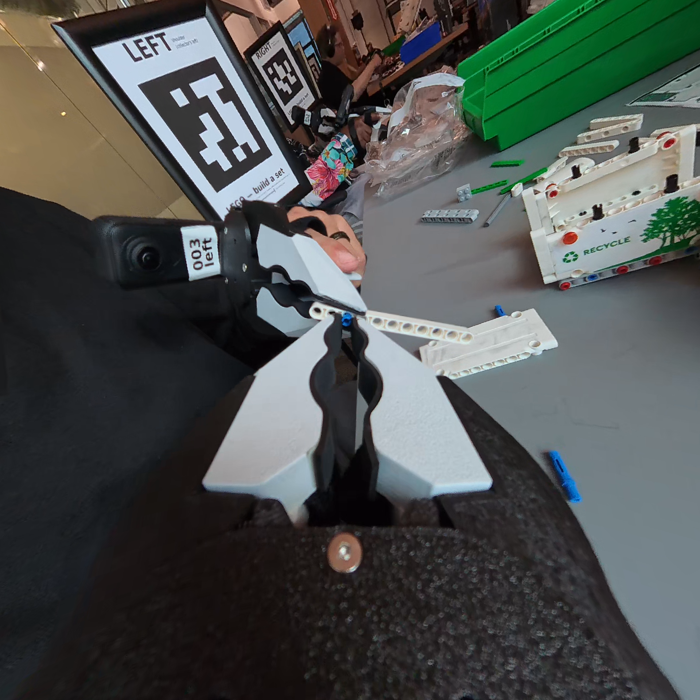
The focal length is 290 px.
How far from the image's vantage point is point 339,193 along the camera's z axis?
92.6 centimetres

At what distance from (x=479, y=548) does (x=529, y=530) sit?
0.014m

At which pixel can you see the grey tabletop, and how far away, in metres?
[568, 397], 0.173 metres

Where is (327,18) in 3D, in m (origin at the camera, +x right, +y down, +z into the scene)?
(-0.208, -3.126, 2.769)

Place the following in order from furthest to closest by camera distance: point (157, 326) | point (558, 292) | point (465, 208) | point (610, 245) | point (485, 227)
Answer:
1. point (465, 208)
2. point (485, 227)
3. point (157, 326)
4. point (558, 292)
5. point (610, 245)

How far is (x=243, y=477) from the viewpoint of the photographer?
66 millimetres

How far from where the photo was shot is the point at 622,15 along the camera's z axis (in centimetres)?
33.0

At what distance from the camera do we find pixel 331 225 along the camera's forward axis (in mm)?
242

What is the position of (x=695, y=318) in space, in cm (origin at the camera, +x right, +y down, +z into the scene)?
(19.6, -1.8, 16.7)

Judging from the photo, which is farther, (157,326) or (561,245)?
(157,326)

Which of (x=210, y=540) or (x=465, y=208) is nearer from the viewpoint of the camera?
(x=210, y=540)

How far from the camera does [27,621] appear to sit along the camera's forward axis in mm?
152

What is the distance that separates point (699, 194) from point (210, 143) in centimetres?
57.8

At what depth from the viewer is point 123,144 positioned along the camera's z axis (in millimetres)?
1929

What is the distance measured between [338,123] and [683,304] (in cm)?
105.8

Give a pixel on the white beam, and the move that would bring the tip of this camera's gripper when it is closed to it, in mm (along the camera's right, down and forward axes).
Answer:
(409, 327), offset (35, 2, 18)

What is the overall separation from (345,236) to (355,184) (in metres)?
0.944

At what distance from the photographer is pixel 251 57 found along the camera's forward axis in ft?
3.914

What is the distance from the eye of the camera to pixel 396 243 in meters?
0.413
